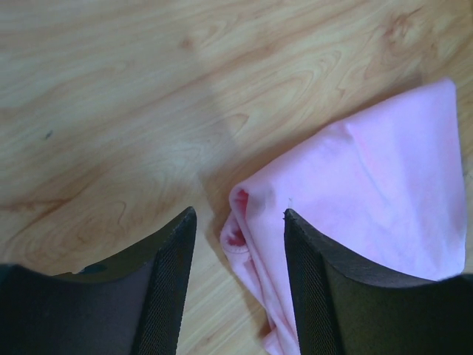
side-to-side offset of the pink cloth located at (375, 180) from fingertips
[centimeters] Format: JSON Positive means right. Answer: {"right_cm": 10.3}
tcp to the pink cloth located at (375, 180) along the approach axis, how far
[centimeters] Format: JSON Answer: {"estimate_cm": 6.1}
